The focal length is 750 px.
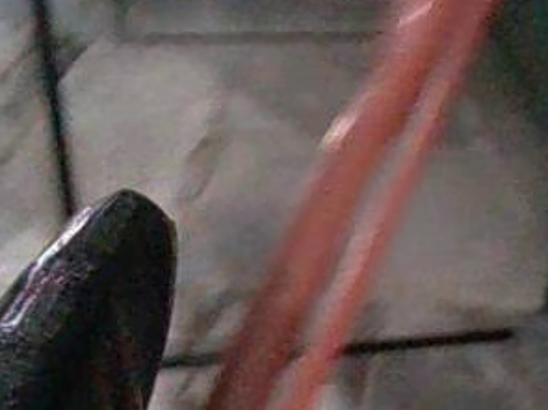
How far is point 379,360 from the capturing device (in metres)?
0.919

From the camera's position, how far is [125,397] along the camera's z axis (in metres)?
0.079

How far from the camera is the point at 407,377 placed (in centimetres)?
90.6

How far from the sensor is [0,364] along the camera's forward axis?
0.213ft

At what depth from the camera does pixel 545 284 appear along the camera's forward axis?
39.40 inches

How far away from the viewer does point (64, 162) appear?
2.459 feet

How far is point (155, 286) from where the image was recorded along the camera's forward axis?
0.308 feet
